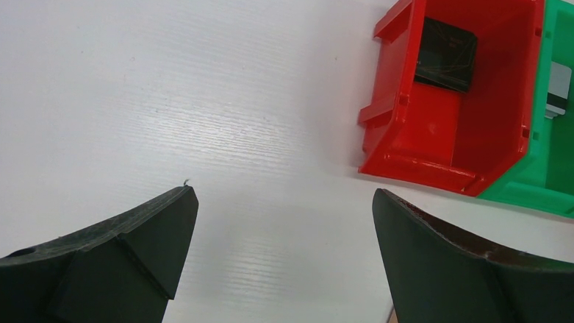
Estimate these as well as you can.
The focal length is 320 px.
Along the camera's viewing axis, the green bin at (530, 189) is 12 inches out.
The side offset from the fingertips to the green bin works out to 9 inches to the right.
